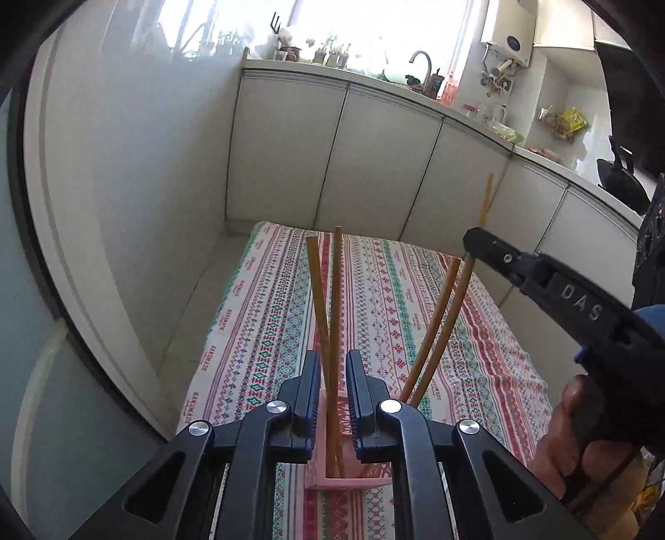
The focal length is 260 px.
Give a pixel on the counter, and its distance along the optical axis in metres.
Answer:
(530,160), 0.762 metres

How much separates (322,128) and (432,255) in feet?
2.060

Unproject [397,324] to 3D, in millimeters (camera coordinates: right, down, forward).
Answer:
(110, 55, 429)

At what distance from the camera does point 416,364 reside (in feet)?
0.606

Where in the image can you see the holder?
(332, 474)

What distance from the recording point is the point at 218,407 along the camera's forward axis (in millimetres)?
244

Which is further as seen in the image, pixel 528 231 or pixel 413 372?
pixel 528 231

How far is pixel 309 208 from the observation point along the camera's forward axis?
104.7 centimetres

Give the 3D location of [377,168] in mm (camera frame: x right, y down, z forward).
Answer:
(176, -498, 943)

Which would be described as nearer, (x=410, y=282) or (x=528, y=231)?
(x=410, y=282)

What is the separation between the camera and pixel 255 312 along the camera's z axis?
372 millimetres

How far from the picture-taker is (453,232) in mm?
1157

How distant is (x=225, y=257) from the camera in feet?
3.141

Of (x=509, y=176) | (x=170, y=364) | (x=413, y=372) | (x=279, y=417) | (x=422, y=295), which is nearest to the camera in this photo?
(x=279, y=417)

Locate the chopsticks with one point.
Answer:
(338, 299)

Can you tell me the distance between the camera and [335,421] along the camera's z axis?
177mm

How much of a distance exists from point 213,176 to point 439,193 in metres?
0.929

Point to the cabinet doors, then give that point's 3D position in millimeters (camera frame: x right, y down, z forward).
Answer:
(374, 165), at (162, -507, 935)

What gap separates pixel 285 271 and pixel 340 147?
677 millimetres

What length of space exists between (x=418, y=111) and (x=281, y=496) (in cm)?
114.8

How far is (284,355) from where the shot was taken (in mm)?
327
